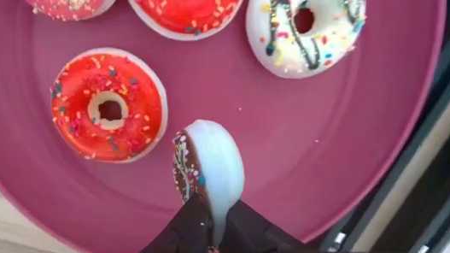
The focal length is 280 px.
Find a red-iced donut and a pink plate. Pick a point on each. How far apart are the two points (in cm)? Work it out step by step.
Red-iced donut: pixel (108, 103), depth ≈ 12.2 cm
Pink plate: pixel (319, 127), depth ≈ 13.8 cm
Difference in the image plane ≈ 10.1 cm
Depth difference = 13.8 - 12.2 = 1.6 cm
Distance = √(difference in the image plane² + depth difference²) = √(10.1² + 1.6²) = 10.2 cm
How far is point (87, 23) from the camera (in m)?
0.117
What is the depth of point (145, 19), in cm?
11.0
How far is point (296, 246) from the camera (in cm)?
6.4
